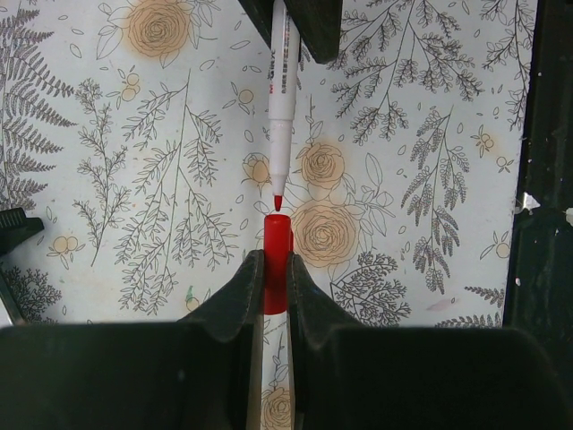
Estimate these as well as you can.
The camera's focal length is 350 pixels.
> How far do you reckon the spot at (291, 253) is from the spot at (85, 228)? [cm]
15 cm.
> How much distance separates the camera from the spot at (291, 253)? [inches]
6 in.
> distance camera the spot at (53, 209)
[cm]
22 cm.
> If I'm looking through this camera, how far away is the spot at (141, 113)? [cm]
22 cm.
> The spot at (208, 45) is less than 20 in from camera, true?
Yes.
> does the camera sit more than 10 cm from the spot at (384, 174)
Yes.
